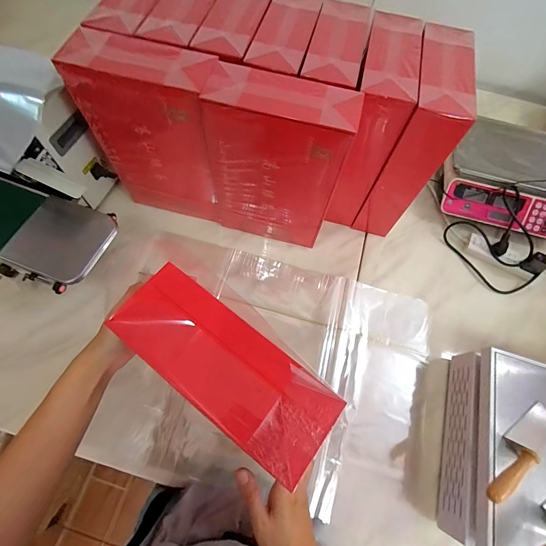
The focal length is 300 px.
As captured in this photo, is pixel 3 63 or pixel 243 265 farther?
pixel 3 63

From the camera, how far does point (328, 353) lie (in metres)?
0.663

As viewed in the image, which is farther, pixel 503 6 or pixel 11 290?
pixel 503 6

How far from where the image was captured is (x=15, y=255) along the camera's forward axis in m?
0.585

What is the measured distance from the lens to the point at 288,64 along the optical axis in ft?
1.606

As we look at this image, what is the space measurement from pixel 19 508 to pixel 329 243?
0.675 m

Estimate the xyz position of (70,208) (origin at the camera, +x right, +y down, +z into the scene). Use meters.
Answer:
(-0.430, -0.137, 0.646)

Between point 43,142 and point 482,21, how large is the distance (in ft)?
4.077

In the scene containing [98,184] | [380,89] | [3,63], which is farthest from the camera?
[3,63]

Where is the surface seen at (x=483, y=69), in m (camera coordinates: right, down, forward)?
(0.676, -0.655, 0.977)

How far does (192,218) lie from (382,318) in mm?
519

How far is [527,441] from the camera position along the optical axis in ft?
1.635

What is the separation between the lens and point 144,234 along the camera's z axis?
2.427ft

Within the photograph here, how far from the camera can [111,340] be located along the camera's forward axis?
360 mm

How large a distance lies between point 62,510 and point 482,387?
53.83 inches

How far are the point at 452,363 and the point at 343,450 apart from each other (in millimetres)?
291

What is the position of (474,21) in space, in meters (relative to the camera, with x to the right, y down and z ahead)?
(0.623, -0.776, 0.939)

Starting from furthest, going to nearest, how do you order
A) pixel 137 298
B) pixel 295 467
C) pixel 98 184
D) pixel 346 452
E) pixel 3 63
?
1. pixel 3 63
2. pixel 98 184
3. pixel 346 452
4. pixel 137 298
5. pixel 295 467

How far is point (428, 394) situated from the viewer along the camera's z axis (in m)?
0.647

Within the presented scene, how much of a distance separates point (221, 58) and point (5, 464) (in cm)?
59.3

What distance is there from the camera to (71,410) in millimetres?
332

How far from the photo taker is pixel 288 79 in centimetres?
47.4

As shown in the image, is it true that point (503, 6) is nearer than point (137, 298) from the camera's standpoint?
No
